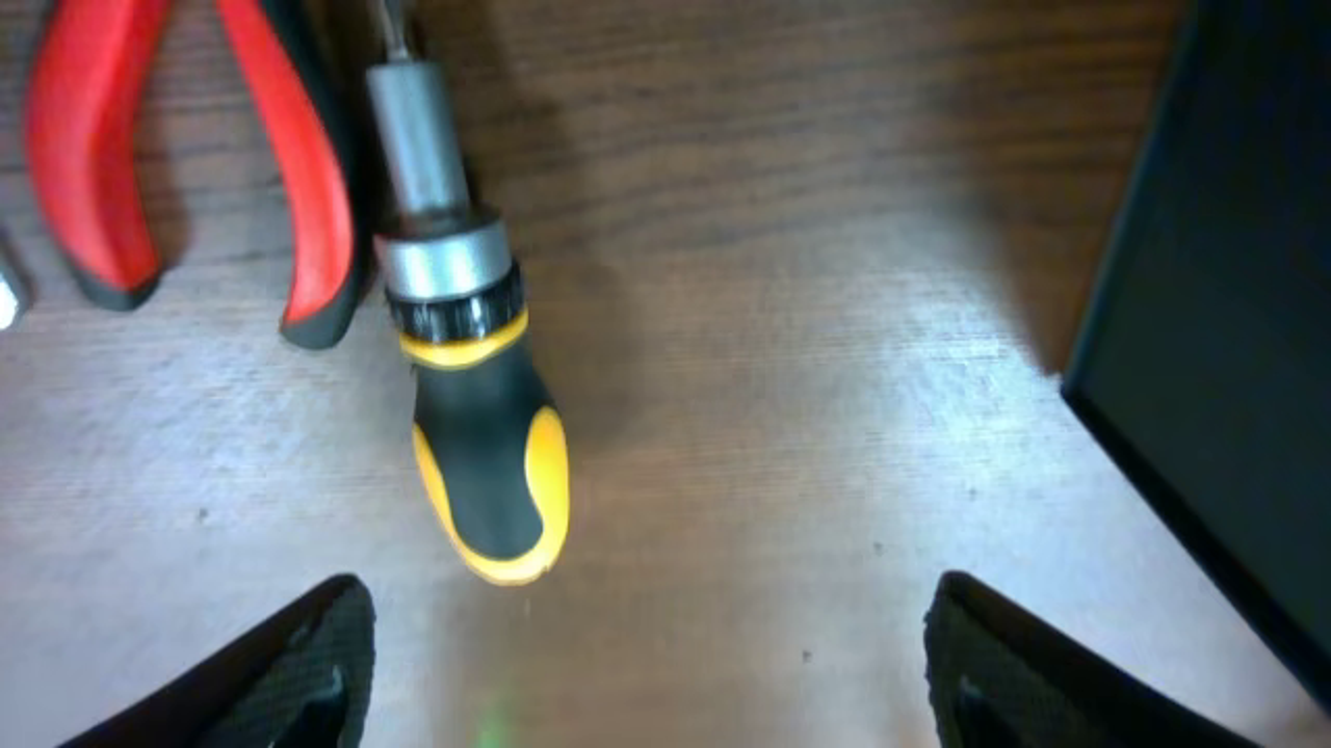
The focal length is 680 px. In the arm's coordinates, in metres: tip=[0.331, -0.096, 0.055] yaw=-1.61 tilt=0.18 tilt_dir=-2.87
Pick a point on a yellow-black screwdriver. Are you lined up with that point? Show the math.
Yellow-black screwdriver: at (491, 449)
Spot straight below the gripper: (648, 345)
Gap right in the picture ~ -0.029 m
Gap up in the picture ~ 0.001 m
Picture right, in the arm's axes = (cos(yaw), sin(yaw)) = (cos(-1.61), sin(-1.61)) = (-0.039, -0.999)
Picture up, in the arm's axes = (-sin(yaw), cos(yaw)) = (0.999, -0.039)
Move = gap right * picture right + gap up * picture up = -0.029 * (-0.039, -0.999) + 0.001 * (0.999, -0.039) = (0.002, 0.029) m
New position = tip + move = (0.331, -0.096) + (0.002, 0.029) = (0.333, -0.067) m
Distance to move = sqrt(0.002**2 + 0.029**2) = 0.029 m
Lined up (within 0.02 m)? 0.029 >= 0.02, so no
